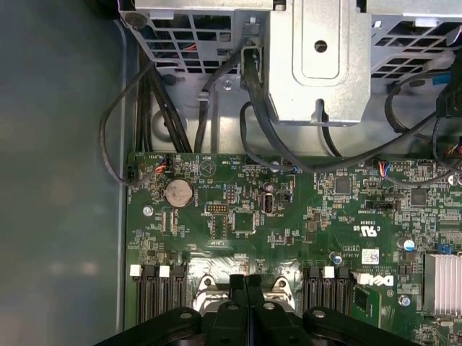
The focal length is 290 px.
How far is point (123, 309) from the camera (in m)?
0.212
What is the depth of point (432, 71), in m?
0.199
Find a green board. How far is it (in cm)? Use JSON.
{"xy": [323, 216], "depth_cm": 21.5}
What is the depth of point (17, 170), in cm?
10.6
